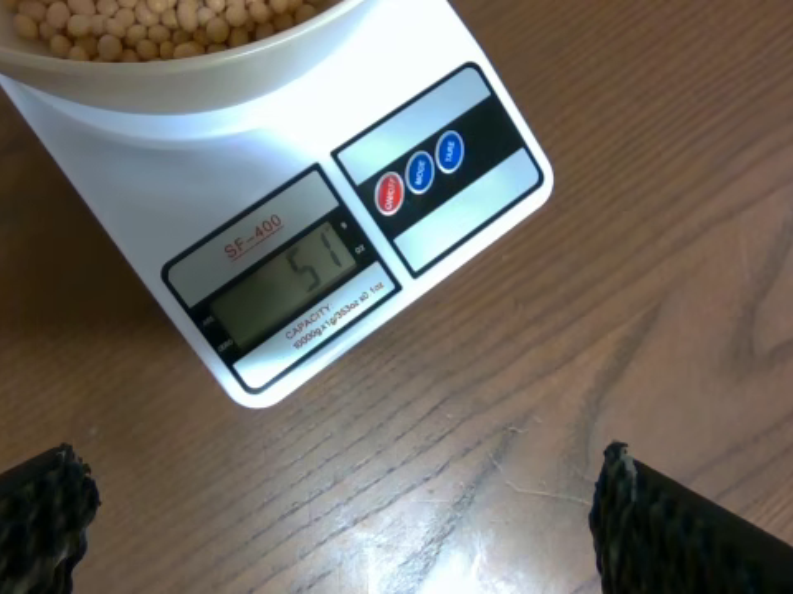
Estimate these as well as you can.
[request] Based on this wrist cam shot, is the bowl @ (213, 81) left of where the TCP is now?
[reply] Yes
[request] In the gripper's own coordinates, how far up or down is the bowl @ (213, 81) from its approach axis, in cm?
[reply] It's 6.3 cm up in the gripper's frame.
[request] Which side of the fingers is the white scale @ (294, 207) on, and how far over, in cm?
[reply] About 1.8 cm left, I think.
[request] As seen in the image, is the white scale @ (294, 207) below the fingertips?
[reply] No.
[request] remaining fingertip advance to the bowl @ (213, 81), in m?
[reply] Roughly 0.058 m.
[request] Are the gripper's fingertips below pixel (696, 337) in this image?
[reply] Yes.
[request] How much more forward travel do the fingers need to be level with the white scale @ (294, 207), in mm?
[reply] It's 116 mm.
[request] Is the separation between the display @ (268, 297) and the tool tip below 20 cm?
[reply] Yes
